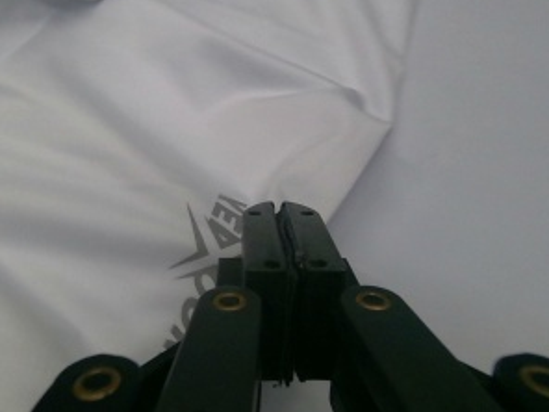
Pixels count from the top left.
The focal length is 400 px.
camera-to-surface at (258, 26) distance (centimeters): 19.4
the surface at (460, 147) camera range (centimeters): 17.6
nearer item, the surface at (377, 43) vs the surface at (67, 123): surface at (67, 123)
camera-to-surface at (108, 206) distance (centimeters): 12.4
